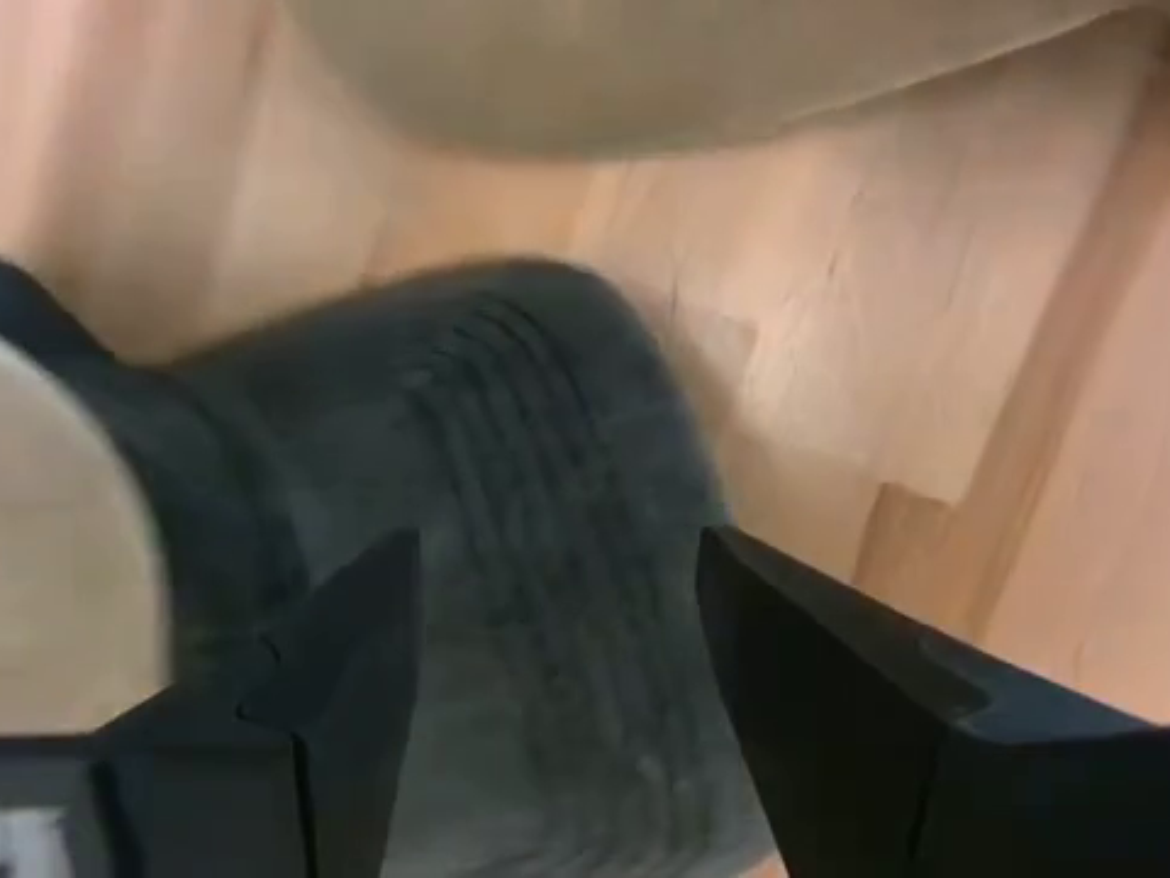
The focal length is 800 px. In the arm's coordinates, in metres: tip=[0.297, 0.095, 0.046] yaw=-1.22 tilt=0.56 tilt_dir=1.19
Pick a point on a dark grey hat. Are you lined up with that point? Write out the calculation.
Dark grey hat: at (505, 510)
Where the gripper would land: (655, 541)
Gap right in the image ≈ -0.027 m
Gap up in the image ≈ 0.005 m
Image right, in the arm's axes = (cos(yaw), sin(yaw)) = (cos(-1.22), sin(-1.22)) = (0.344, -0.939)
Image up, in the arm's axes = (-sin(yaw), cos(yaw)) = (0.939, 0.344)
Move = gap right · image right + gap up · image up = -0.027 · (0.344, -0.939) + 0.005 · (0.939, 0.344) = (-0.005, 0.027) m
Target = tip + move = (0.297, 0.095) + (-0.005, 0.027) = (0.292, 0.122) m
Distance to move = √((-0.005)² + 0.027²) = 0.027 m
Lined up (within 0.02 m)? 0.027 ≥ 0.02, so no
